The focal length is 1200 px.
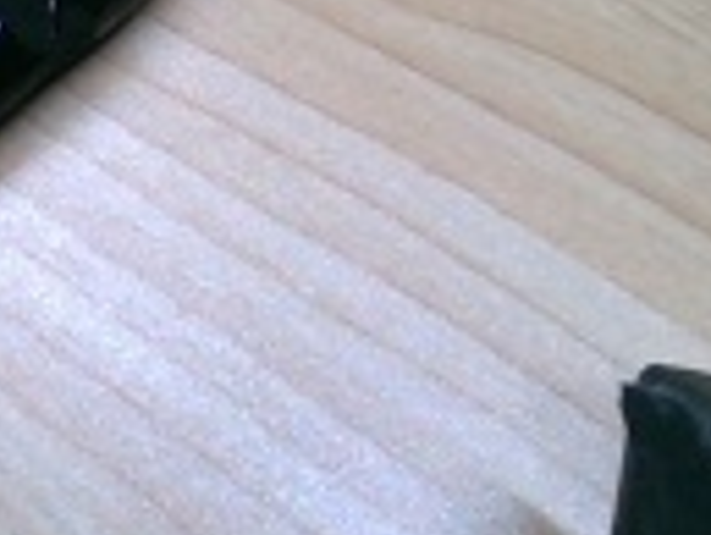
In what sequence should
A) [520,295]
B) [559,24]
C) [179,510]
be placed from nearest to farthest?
[179,510]
[520,295]
[559,24]

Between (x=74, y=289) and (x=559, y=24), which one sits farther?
(x=559, y=24)

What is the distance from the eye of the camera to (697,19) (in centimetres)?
15.8

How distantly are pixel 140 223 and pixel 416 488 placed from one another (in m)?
0.038

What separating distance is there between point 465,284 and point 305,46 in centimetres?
3.4

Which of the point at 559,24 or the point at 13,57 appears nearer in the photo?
the point at 13,57

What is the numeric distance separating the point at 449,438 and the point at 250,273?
25 mm

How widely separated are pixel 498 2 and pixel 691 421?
76 mm

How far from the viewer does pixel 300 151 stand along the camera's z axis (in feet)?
0.441

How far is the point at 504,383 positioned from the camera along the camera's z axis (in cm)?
12.4

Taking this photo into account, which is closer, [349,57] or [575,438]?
[575,438]

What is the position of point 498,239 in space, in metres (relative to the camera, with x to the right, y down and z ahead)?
(0.014, -0.003, 0.134)

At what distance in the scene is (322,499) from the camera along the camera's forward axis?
0.113 meters

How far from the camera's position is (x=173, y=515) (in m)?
0.108

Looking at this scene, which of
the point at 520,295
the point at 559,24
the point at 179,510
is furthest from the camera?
the point at 559,24

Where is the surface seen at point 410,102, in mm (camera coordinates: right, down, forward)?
(5, -18, 142)

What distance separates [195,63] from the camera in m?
0.138

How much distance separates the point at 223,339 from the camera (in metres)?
0.119

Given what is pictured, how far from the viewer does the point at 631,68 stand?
5.97 inches

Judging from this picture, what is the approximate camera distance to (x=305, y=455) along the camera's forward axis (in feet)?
0.377

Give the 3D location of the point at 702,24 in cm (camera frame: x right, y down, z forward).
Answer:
(3.9, -2.8, 15.8)

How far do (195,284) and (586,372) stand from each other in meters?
0.040
